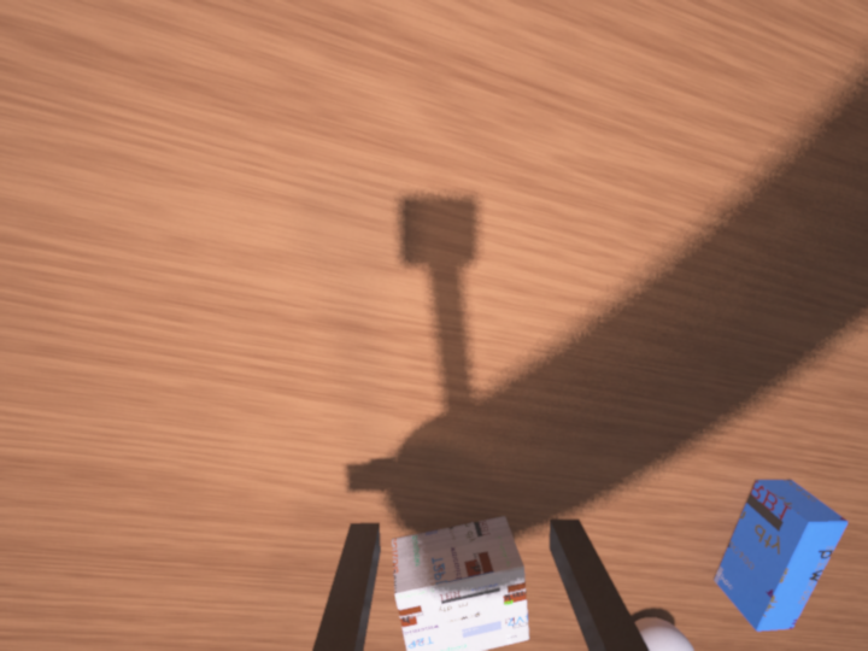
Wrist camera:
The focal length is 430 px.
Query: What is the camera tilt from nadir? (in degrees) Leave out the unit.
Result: 21
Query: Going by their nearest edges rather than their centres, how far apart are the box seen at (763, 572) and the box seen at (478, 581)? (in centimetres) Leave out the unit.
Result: 14.5
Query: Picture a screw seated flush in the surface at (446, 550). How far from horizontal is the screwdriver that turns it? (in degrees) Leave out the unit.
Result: 0
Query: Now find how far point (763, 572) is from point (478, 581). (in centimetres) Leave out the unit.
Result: 18.1
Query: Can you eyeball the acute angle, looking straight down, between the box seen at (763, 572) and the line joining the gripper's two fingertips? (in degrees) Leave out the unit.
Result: 83
